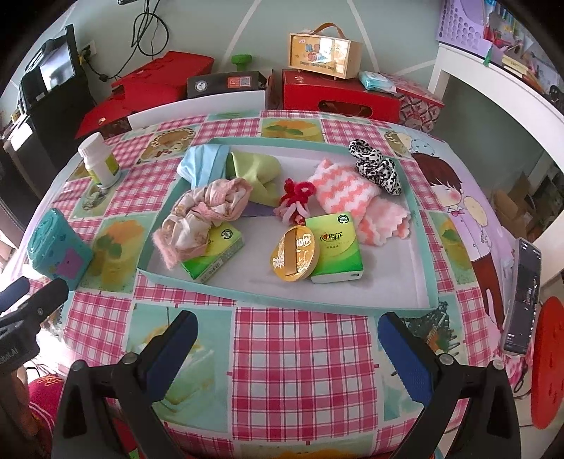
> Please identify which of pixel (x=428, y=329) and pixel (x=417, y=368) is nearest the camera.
Pixel (x=417, y=368)
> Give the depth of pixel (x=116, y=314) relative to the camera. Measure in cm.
Roughly 17.8cm
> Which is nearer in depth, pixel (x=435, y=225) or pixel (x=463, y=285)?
Pixel (x=463, y=285)
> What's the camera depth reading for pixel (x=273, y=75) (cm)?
Roughly 59.2cm
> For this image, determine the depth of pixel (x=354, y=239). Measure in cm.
Roughly 19.2cm
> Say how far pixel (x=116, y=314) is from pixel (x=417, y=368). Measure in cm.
Roughly 26.7cm
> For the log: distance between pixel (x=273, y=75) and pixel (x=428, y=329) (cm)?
Roughly 84.0cm
